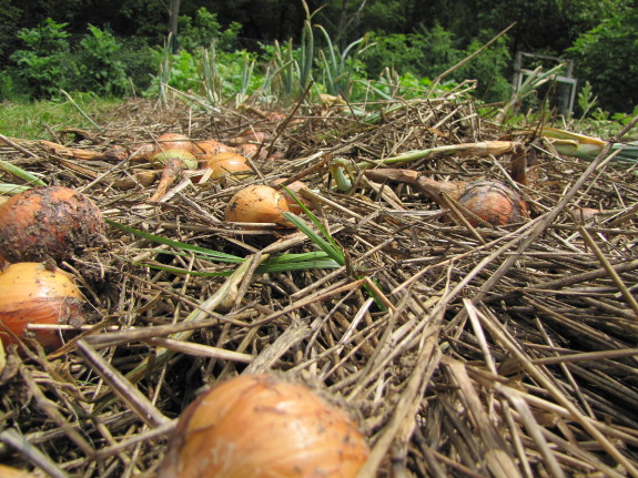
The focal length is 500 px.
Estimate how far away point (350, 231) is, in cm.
50.3
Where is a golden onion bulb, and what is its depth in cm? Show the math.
Pixel: (257, 205)
Endpoints: (226, 206), (287, 205)
Size in the image = sqrt((287 - 226)**2 + (206 - 205)**2) = 61 px
Physical size ~ 6.3 cm
Depth = focal length * physical size / size in the image = 500 * 6.3 / 61 = 51.6 cm
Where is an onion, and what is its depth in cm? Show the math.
Pixel: (493, 203)
Endpoints: (462, 194), (528, 213)
Size in the image = sqrt((528 - 462)**2 + (213 - 194)**2) = 69 px
Physical size ~ 7.6 cm
Depth = focal length * physical size / size in the image = 500 * 7.6 / 69 = 55.1 cm
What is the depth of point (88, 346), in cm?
31.7
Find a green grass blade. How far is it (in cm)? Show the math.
Pixel: (179, 244)
Endpoints: (107, 222), (243, 261)
Size in the image = sqrt((243 - 107)**2 + (261 - 222)**2) = 141 px
Physical size ~ 12.4 cm
Depth = focal length * physical size / size in the image = 500 * 12.4 / 141 = 44.0 cm
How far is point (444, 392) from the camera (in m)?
0.341
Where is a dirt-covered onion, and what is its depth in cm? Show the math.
Pixel: (465, 194)
Endpoints: (366, 171), (528, 213)
Size in the image = sqrt((528 - 366)**2 + (213 - 171)**2) = 167 px
Physical size ~ 18.6 cm
Depth = focal length * physical size / size in the image = 500 * 18.6 / 167 = 55.7 cm
